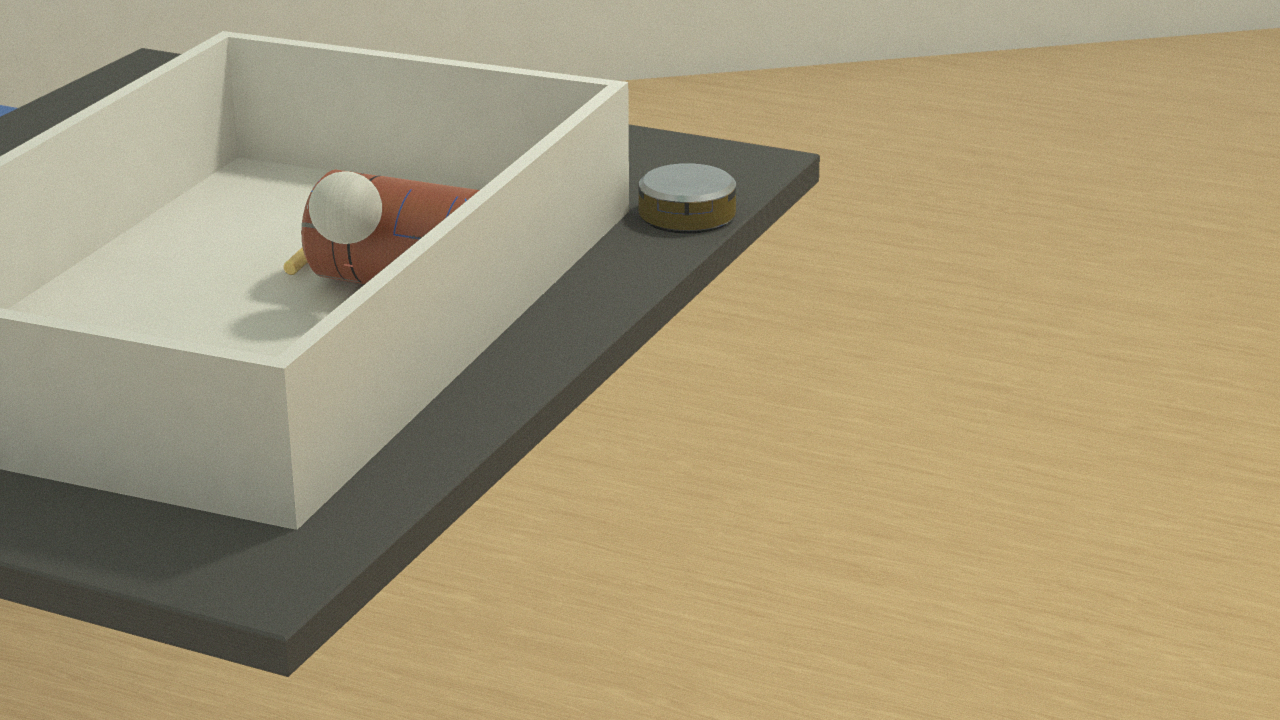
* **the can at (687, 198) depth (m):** 2.0
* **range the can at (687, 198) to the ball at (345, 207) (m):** 0.3
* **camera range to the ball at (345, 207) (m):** 1.8
